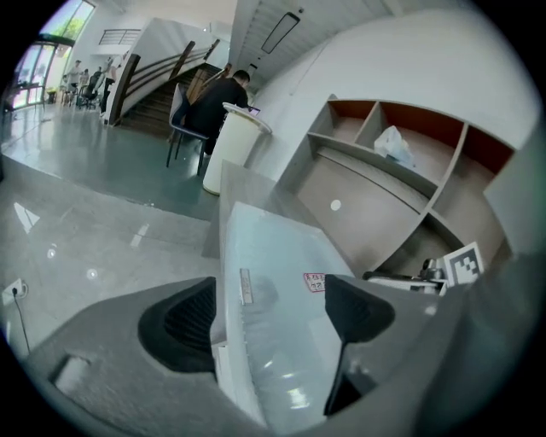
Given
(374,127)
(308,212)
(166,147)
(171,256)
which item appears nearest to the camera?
(374,127)

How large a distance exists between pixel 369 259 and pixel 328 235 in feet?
0.641

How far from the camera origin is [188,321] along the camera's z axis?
49mm

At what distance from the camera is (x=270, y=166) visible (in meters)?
1.301

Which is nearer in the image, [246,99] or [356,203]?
[356,203]

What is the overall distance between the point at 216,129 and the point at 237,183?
3.821 ft

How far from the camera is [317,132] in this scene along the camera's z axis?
602 millimetres

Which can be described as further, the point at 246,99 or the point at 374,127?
the point at 246,99

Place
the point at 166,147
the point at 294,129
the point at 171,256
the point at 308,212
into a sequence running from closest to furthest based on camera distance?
the point at 308,212
the point at 171,256
the point at 294,129
the point at 166,147

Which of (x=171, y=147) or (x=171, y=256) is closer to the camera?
(x=171, y=256)

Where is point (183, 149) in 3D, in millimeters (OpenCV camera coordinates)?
(-1375, -1036, 1617)

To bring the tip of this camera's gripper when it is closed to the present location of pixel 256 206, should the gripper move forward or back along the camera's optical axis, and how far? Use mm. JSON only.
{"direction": "forward", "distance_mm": 289}

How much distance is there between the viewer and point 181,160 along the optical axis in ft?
4.310

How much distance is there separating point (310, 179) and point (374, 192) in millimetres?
366

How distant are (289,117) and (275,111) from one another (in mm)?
609

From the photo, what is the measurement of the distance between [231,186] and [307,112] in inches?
40.94

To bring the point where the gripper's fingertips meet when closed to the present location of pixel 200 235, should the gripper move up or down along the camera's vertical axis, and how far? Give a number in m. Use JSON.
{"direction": "down", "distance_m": 0.088}

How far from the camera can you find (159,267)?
0.622m

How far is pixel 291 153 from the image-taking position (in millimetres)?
1014

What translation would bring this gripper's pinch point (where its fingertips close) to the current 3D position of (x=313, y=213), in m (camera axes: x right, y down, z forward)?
(0.195, -0.070, 0.522)

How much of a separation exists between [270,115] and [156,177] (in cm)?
175.2

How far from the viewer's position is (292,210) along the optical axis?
53.4 cm

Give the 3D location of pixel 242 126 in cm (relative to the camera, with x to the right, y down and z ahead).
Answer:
(-24.1, -71.2, 87.9)

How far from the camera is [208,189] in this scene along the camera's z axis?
1097mm

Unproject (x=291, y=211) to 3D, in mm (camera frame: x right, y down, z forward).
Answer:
(74, -24, 521)

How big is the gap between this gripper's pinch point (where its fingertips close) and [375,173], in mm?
514

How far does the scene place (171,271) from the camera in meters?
0.645
